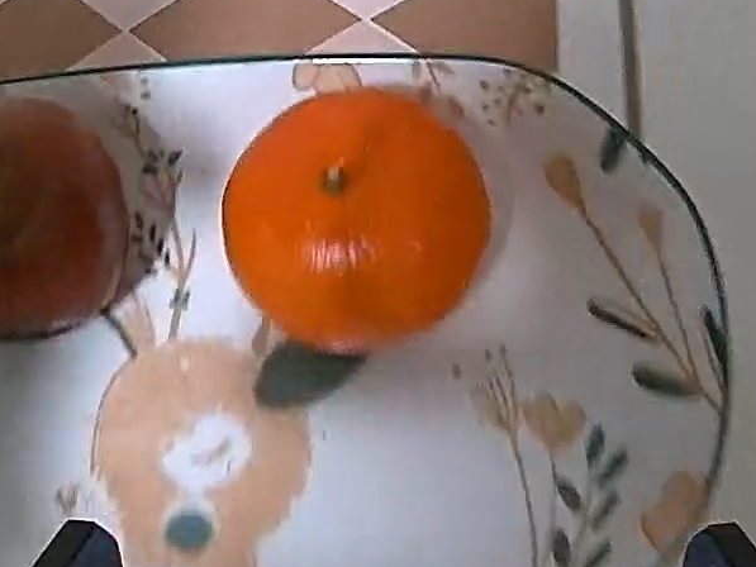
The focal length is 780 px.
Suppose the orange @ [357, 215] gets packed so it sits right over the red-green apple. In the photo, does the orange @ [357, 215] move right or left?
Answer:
Left
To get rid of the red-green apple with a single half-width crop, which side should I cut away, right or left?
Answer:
Left
